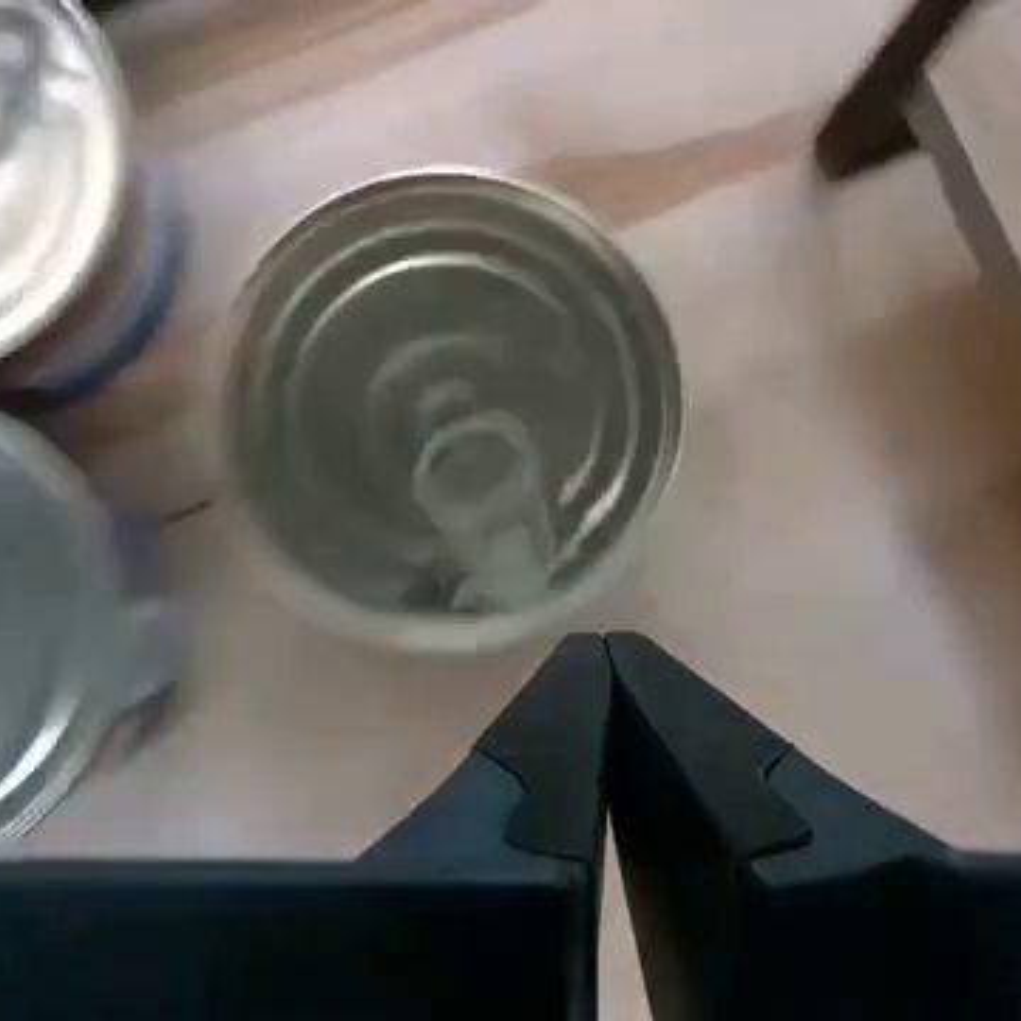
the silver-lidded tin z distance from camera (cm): 16
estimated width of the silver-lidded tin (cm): 8
